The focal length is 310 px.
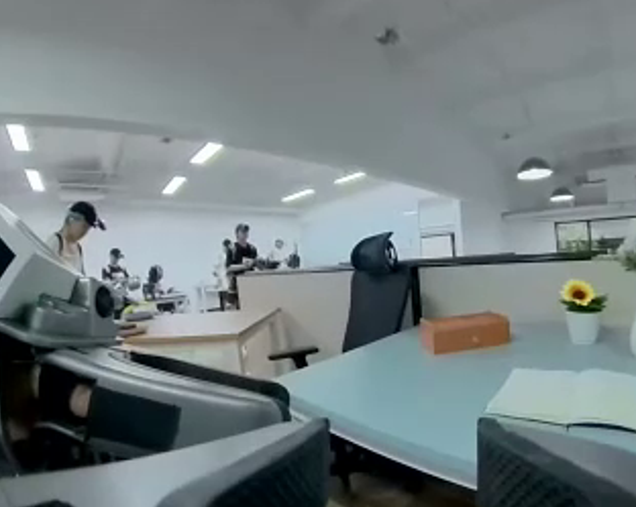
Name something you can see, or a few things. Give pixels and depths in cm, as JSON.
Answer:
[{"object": "notebook", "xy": [575, 396], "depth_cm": 37.7}]

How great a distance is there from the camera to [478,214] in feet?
17.713

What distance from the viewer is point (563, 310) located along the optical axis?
0.814 metres

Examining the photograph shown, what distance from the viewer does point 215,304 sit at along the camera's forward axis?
581.0 centimetres

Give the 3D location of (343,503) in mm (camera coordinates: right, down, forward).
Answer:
(51, 1042, 1068)

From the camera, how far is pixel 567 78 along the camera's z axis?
9.690 feet

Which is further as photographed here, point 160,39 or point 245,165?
point 245,165

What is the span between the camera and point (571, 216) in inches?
189.51

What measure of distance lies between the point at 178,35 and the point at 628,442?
320.1 cm

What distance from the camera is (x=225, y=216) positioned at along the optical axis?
243.44 inches

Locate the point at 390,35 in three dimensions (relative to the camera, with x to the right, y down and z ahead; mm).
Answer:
(497, -1790, 2190)

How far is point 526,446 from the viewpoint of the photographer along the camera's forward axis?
65mm

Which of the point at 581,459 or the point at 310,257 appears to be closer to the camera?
the point at 581,459

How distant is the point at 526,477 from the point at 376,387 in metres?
0.614

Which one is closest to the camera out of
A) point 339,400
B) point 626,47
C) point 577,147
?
point 339,400

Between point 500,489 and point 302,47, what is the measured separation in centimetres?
351.3

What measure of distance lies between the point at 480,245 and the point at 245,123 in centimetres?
472.6

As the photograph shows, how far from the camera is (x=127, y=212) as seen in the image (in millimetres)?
5402
